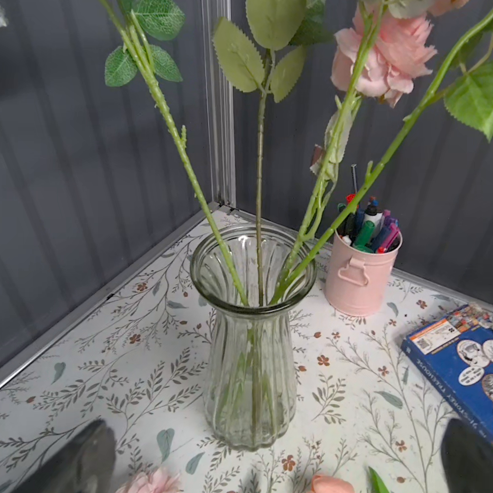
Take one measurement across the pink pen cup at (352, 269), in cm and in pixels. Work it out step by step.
True size ≈ 8.5 cm
Edge pixels: (328, 264), (389, 277)
Apparent size = √((389 - 328)² + (277 - 264)²) = 62 px
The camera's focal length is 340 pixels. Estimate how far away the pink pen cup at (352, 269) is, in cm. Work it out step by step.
Distance from the camera = focal length · true size / apparent size = 340 · 8.5 / 62 = 46.6 cm
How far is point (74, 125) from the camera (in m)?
0.42
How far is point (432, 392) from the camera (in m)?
0.42
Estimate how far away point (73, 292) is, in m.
0.49
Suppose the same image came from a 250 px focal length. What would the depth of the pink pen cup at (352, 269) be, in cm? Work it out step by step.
Distance from the camera = focal length · true size / apparent size = 250 · 8.5 / 62 = 34.3 cm
